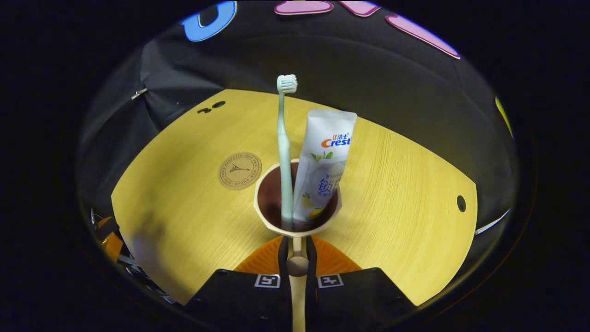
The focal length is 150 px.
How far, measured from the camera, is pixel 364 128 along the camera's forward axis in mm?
331

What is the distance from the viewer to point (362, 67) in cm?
21.1

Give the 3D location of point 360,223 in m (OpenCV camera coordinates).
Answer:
(0.099, 0.094, 0.198)

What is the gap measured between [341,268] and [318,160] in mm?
86

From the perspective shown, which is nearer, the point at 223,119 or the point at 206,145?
the point at 206,145

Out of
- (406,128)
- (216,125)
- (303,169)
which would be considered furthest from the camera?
(216,125)

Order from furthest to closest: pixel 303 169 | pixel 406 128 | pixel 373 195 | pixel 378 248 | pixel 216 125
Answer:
1. pixel 216 125
2. pixel 406 128
3. pixel 373 195
4. pixel 378 248
5. pixel 303 169

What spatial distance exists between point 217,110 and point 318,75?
36.0 centimetres

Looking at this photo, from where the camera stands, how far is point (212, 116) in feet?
1.357

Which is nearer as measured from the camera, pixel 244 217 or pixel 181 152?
pixel 244 217

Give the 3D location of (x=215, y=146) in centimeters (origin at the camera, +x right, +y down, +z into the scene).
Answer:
(-19.2, -6.4, 31.8)

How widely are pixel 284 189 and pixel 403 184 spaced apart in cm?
24.2

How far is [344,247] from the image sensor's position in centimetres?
17.8

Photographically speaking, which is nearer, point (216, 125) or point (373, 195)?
point (373, 195)

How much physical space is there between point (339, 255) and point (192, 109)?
2.396ft

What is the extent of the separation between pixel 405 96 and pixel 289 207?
1.103 ft

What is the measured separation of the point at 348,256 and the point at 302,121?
34.3cm

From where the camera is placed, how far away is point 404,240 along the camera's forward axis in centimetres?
16.9

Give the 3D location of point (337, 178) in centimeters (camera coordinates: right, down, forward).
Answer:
(3.1, 0.8, 10.7)

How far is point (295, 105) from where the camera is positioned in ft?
1.322

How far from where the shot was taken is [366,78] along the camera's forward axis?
23.4 centimetres

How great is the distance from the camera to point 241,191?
0.797 feet

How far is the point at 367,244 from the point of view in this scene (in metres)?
0.176
